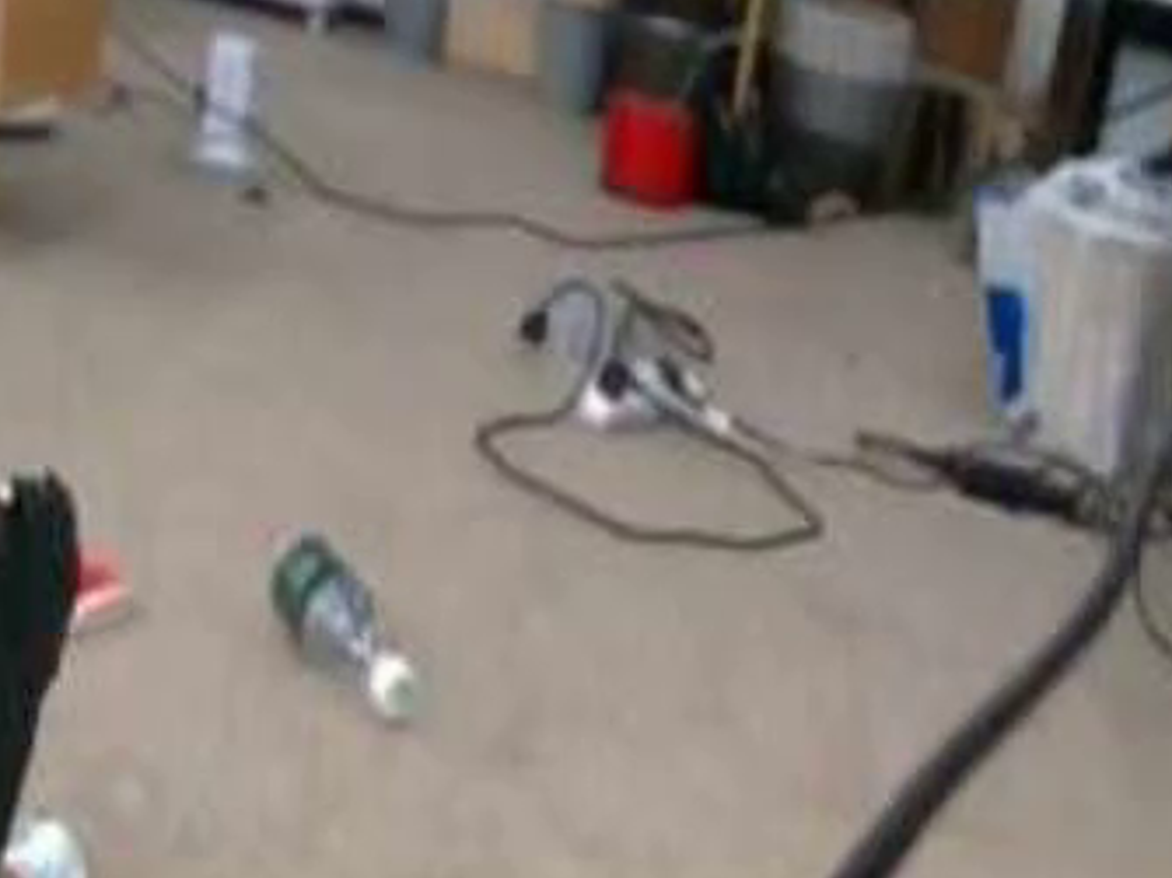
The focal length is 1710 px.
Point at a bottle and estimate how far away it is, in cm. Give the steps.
Pixel: (327, 613)
Edge pixels: (290, 548), (394, 722)
Size in the image = √((394 - 290)² + (722 - 548)²) = 203 px
Actual size ≈ 14.3 cm
Depth = focal length · actual size / size in the image = 1710 · 14.3 / 203 = 120.5 cm
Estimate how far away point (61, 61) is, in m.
2.12
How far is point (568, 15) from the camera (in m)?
4.40
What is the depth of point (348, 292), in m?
2.33
